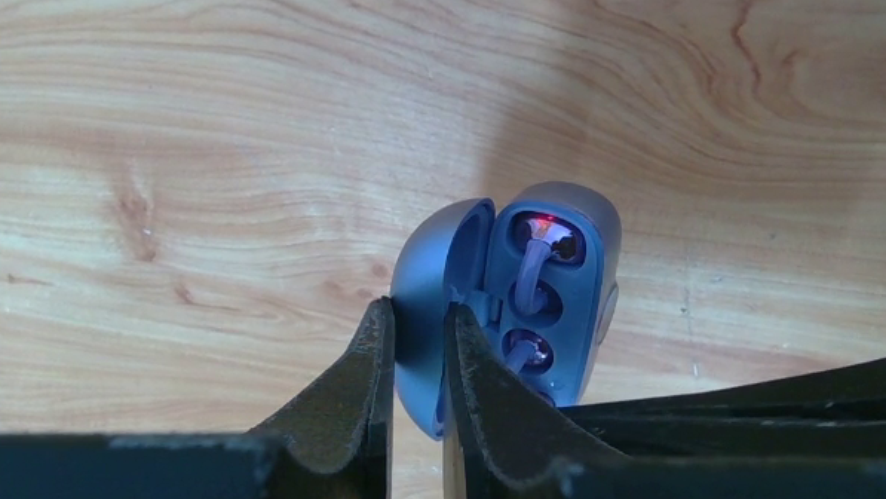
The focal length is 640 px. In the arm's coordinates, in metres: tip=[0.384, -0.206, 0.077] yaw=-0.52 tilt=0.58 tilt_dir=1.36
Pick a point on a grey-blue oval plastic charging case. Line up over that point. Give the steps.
Grey-blue oval plastic charging case: pixel (457, 263)
Spot straight below the gripper: (462, 232)
Gap right in the image ≈ 0.008 m
Gap up in the image ≈ 0.016 m, after correcting for the viewing angle (in raw pixels, the point is below the landing spot)
Image right, in the arm's axes = (cos(yaw), sin(yaw)) = (cos(-0.52), sin(-0.52)) = (0.868, -0.497)
Image up, in the arm's axes = (-sin(yaw), cos(yaw)) = (0.497, 0.868)
Move = gap right * image right + gap up * image up = 0.008 * (0.868, -0.497) + 0.016 * (0.497, 0.868) = (0.015, 0.010) m
Goal = tip + move = (0.384, -0.206) + (0.015, 0.010) = (0.399, -0.196) m
Length of the move = sqrt(0.015^2 + 0.010^2) = 0.018 m
Already lined up (within 0.02 m)? 0.018 < 0.02, so yes
